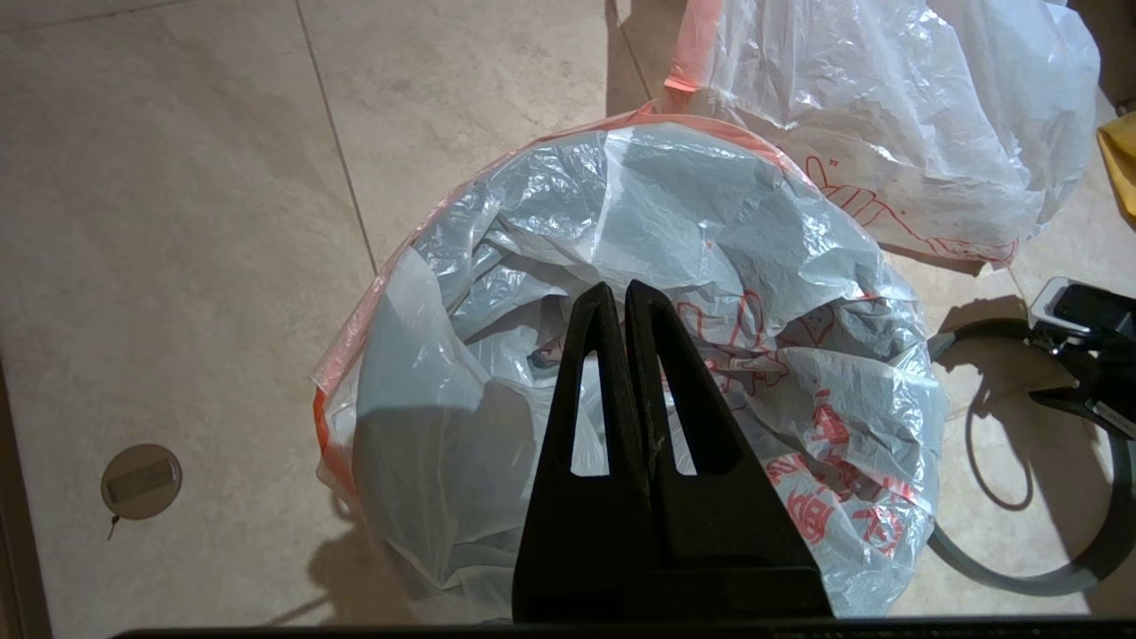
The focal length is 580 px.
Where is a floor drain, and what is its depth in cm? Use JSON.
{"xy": [139, 480], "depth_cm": 47.0}
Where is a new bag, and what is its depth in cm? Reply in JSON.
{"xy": [709, 265], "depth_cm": 27.9}
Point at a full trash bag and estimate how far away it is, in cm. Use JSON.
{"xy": [887, 106], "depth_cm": 39.9}
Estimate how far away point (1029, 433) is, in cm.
55.6
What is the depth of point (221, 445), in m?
0.48
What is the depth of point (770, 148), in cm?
27.4
